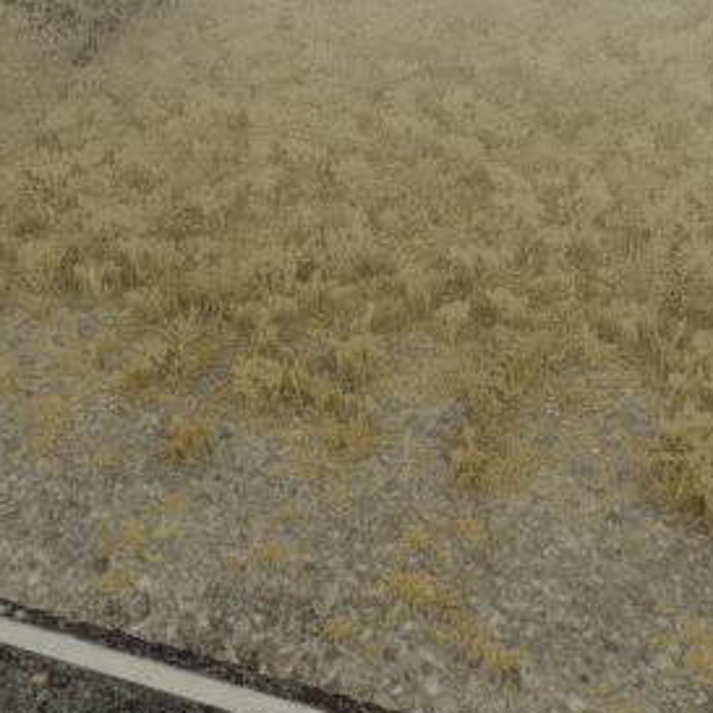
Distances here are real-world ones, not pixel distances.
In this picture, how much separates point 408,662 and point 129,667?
73.0 inches

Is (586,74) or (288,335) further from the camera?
(586,74)

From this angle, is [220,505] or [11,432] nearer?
[220,505]

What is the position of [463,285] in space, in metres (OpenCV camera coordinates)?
(1.00, -0.75, 8.75)

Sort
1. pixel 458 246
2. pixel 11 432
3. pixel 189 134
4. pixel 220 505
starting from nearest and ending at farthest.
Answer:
1. pixel 220 505
2. pixel 11 432
3. pixel 458 246
4. pixel 189 134

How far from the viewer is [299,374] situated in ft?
24.0

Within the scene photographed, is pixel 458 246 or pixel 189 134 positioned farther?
pixel 189 134

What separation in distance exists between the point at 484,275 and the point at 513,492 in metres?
2.25

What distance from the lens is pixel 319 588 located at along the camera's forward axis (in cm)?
629

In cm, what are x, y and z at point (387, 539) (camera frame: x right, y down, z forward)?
(17, 133, 658)

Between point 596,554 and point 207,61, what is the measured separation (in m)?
8.77

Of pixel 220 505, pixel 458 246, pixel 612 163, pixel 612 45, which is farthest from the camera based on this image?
pixel 612 45

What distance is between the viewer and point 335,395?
7321mm

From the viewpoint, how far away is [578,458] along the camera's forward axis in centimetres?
713

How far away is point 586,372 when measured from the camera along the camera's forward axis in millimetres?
7818

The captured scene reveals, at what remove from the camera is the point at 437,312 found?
797cm

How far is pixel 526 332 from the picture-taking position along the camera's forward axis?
7.17 m

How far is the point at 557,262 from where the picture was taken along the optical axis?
880 cm

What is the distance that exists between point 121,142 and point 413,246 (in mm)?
4305

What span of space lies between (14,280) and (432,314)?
15.0 ft

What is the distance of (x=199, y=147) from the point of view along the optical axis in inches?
400

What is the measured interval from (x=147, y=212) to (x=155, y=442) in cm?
299

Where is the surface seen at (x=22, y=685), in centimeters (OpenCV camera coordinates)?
(-226, 221, 554)
